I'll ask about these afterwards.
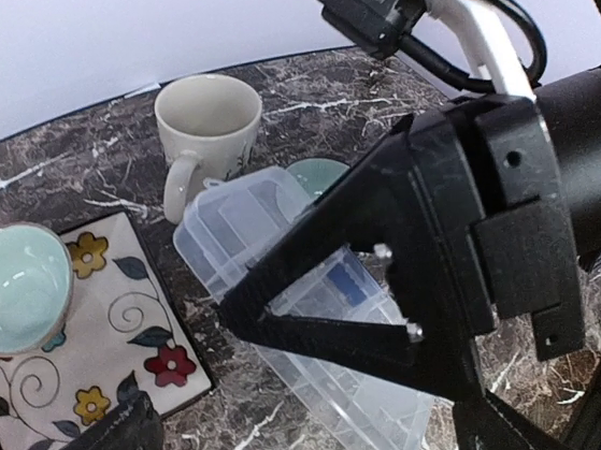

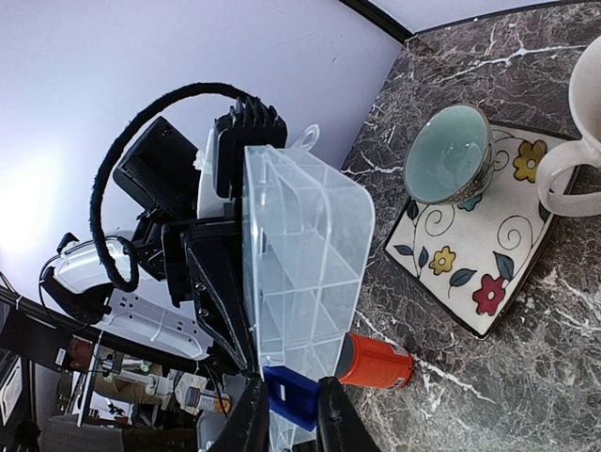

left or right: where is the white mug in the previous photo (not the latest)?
left
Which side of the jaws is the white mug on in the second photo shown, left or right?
right
